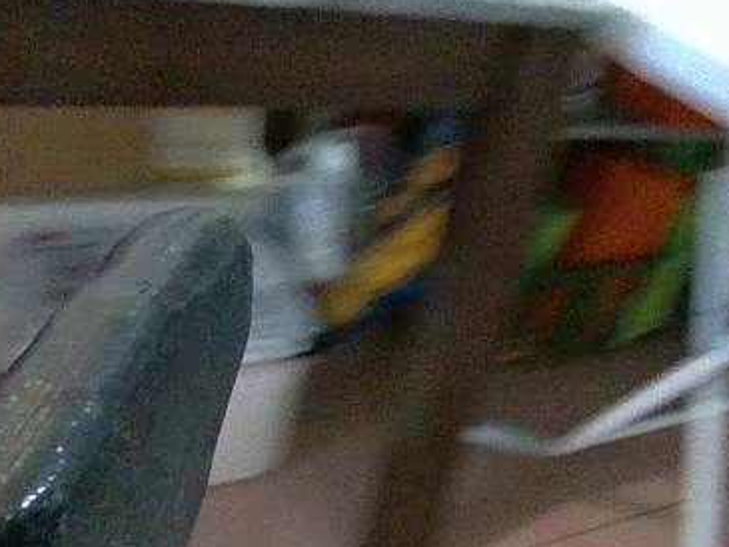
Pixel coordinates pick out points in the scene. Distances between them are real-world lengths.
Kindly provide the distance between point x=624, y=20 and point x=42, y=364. 560 mm
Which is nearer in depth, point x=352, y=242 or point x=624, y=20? point x=624, y=20
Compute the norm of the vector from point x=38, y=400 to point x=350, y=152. Looks like 960 mm.
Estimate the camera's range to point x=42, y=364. That's 69 mm.
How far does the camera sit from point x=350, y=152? Roughly 1013 mm.
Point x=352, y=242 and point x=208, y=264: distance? My estimate is 947 mm.
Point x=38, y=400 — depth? Point x=38, y=400 sits about 66 mm away.
